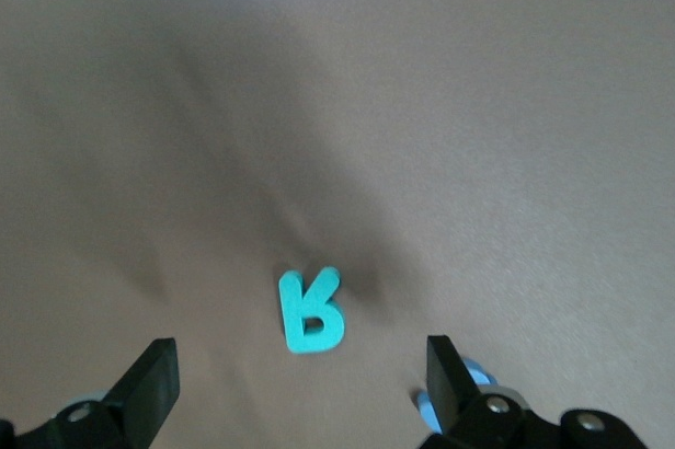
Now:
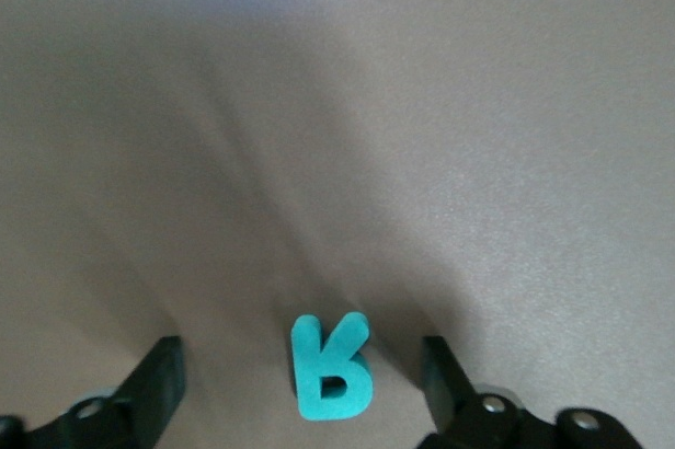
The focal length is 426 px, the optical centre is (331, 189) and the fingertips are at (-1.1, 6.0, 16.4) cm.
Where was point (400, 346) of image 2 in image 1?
[366, 291]
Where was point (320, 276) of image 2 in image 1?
[298, 236]
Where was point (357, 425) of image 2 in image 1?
[334, 356]
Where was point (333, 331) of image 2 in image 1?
[312, 283]
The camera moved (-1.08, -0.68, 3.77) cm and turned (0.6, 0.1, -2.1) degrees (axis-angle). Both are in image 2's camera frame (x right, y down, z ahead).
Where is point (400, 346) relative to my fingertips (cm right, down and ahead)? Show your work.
In image 1: (366, 291)
Lens distortion: small
With the camera's turn undone = (366, 291) rotated by (-0.6, -0.1, 2.1) degrees = (361, 297)
Shift in y = 297 - 346 = -49 px
Pixels from centre = 297 - 189 = 108 px
Depth = (focal length * move down - pixels from centre * move ahead) / shift = (426 * (-0.68) - 108 * 3.77) / (-49) = (-289.68 - 407.16) / (-49) = -696.84 / (-49) = 14.2 cm
Right of the camera = (x - centre x) * depth / focal length = (400 - 331) * 14.2 / 426 = 2.3 cm
Down from the camera = (y - centre y) * depth / focal length = (346 - 189) * 14.2 / 426 = 5.2 cm
Offset = (right, down, depth) - fingertips = (2.3, 5.2, 14.2) - (-1.1, 6.0, 16.4) = (3.4, -0.8, -2.2) cm
If I closed now, would that point be between the fingertips? maybe
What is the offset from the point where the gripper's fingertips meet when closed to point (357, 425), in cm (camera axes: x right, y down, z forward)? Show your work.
In image 1: (334, 356)
Lens distortion: small
With the camera's turn undone = (334, 356) rotated by (-0.6, -0.1, 2.1) degrees = (327, 361)
Shift in y = 361 - 425 = -64 px
Pixels from centre = 361 - 189 = 172 px
Depth = (focal length * move down - pixels from centre * move ahead) / shift = (426 * (-0.68) - 172 * 3.77) / (-64) = (-289.68 - 648.44) / (-64) = -938.12 / (-64) = 14.7 cm
Right of the camera ≈ 0.9 cm
Down from the camera ≈ 8.3 cm
Offset = (right, down, depth) - fingertips = (0.9, 8.3, 14.7) - (-1.1, 6.0, 16.4) = (2.0, 2.3, -1.7) cm
If I closed now, would that point be between the fingertips? no
